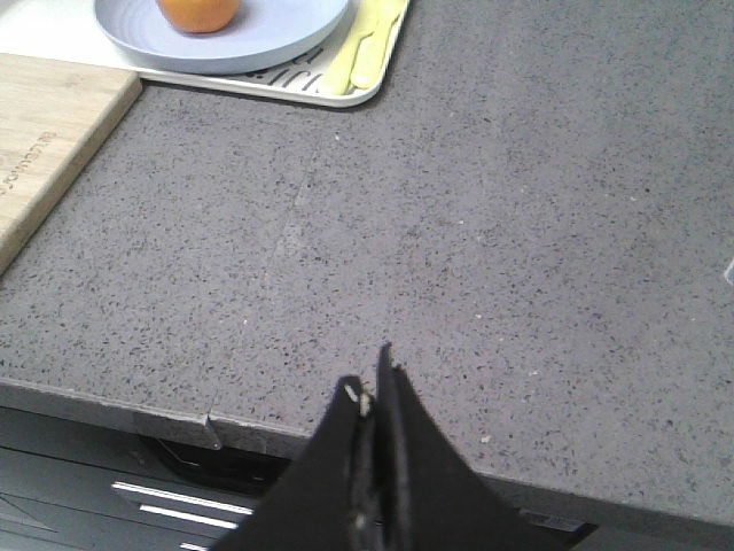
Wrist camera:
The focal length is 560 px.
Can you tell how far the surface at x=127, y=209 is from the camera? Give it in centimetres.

38.6

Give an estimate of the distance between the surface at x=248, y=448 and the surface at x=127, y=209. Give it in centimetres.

18.7

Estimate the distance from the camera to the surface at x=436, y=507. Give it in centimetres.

6.9

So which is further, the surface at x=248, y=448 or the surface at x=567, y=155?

surface at x=567, y=155

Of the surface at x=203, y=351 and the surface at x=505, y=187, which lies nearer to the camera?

surface at x=203, y=351

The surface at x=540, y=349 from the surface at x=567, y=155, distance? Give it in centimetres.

16.9

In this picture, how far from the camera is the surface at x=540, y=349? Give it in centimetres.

31.4

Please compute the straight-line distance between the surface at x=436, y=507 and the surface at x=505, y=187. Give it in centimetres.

34.8

